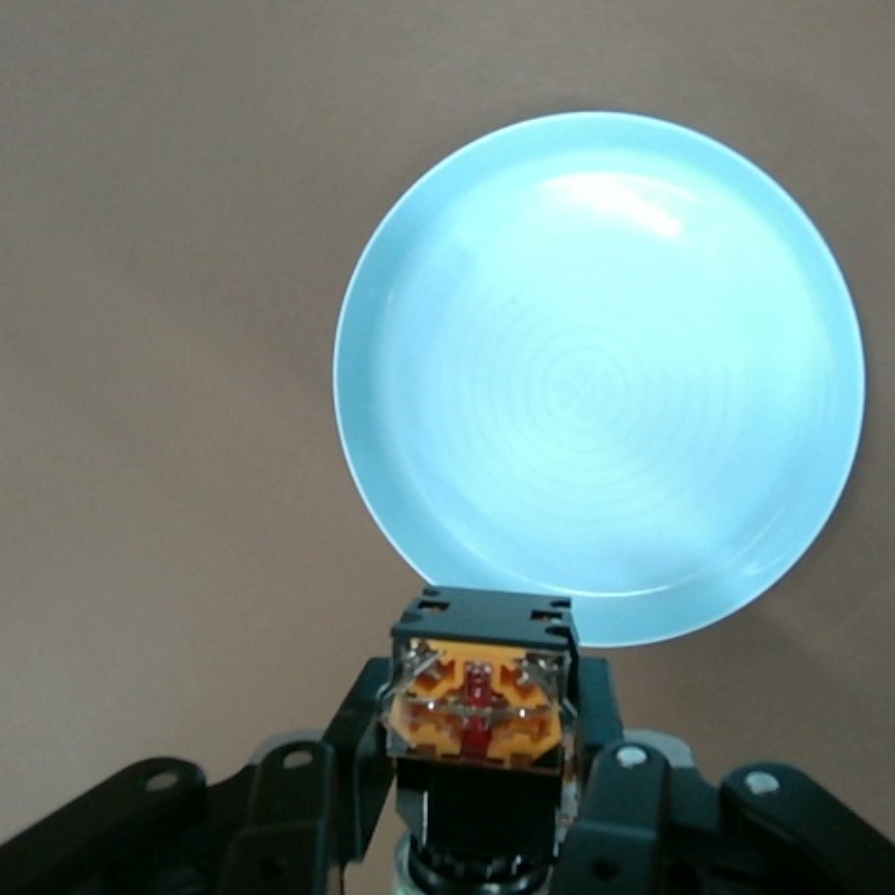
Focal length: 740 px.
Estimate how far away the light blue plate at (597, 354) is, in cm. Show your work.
Real size ~ 18.4 cm
Edges: (354, 273), (848, 471)
Apparent size = sqrt((848 - 354)**2 + (471 - 273)**2) = 532 px
Distance from the camera = focal length * real size / apparent size = 740 * 18.4 / 532 = 25.6 cm
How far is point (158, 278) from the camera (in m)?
0.308
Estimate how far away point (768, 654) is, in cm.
27.6
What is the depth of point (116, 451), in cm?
33.1
